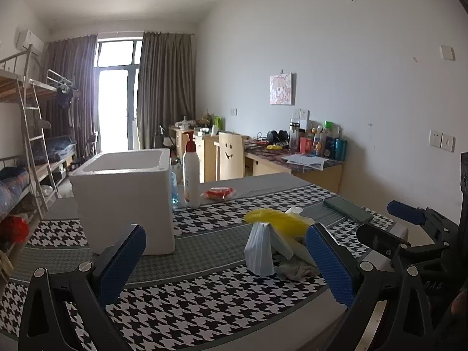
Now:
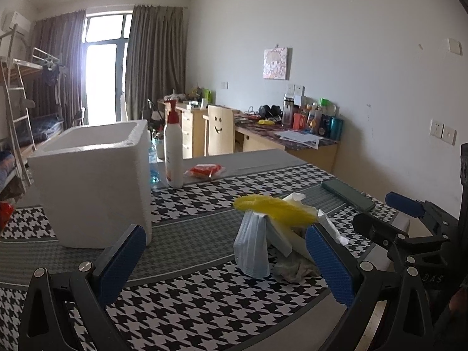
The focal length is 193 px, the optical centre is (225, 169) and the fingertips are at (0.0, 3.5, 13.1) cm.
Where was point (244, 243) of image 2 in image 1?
[252, 248]
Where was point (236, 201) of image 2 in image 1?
[246, 216]
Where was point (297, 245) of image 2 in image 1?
[298, 250]
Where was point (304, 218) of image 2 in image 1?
[303, 228]
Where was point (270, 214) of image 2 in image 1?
[273, 224]
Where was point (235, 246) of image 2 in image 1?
[245, 251]
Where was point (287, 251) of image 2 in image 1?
[289, 255]
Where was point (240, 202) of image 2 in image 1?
[248, 216]
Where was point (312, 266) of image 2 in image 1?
[311, 267]
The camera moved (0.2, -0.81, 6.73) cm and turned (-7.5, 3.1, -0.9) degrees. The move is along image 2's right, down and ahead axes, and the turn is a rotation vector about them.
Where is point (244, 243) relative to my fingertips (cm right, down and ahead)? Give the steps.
In image 1: (252, 248)
Lens distortion: too large to triangulate
Depth by eye ≈ 23.1 cm
Right of the camera ≈ 2.3 cm
Down from the camera ≈ 9.4 cm
Offset = (right, down, depth) - fingertips = (2.3, 9.4, 23.1) - (0.0, 3.5, 13.1) = (2.3, 5.9, 10.0) cm
Is that point where the fingertips would close? no
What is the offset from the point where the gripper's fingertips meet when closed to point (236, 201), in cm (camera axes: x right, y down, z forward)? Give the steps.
In image 1: (246, 216)
Lens distortion: too large to triangulate
Depth by eye ≈ 27.4 cm
Right of the camera ≈ 1.6 cm
Down from the camera ≈ 4.7 cm
Offset = (right, down, depth) - fingertips = (1.6, 4.7, 27.4) - (0.0, 3.5, 13.1) = (1.6, 1.2, 14.3) cm
Is that point where the fingertips would close? no
